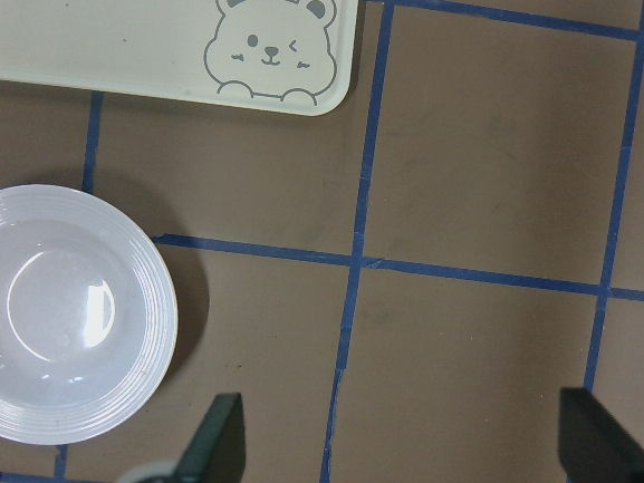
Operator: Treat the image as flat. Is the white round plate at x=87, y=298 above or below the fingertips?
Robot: Above
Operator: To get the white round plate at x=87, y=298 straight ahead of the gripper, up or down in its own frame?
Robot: Down
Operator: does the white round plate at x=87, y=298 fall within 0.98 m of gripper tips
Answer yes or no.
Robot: Yes
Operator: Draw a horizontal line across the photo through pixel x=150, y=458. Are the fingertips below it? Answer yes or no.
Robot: No
